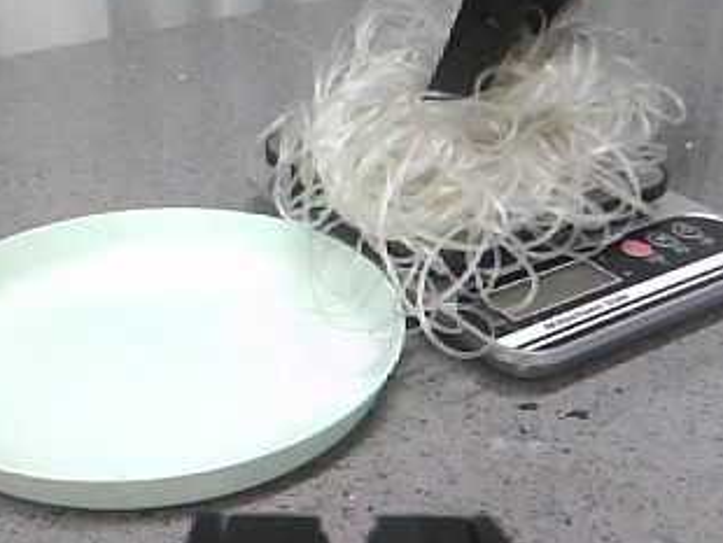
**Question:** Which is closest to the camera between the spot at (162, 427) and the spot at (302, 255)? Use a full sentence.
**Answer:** Comparing how far the spot at (162, 427) and the spot at (302, 255) are from the camera, the nearer is the spot at (162, 427).

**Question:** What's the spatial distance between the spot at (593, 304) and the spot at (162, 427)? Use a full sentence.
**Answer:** The straight-line distance between the spot at (593, 304) and the spot at (162, 427) is 0.163 meters.

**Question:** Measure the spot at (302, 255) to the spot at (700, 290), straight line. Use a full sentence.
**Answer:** The estimated distance from the spot at (700, 290) to the spot at (302, 255) is 0.157 meters.

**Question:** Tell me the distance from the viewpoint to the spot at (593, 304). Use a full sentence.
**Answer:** The distance from the camera to the spot at (593, 304) is 0.423 meters.

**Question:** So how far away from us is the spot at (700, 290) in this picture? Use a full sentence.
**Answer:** From the lens, the spot at (700, 290) is about 0.442 meters away.

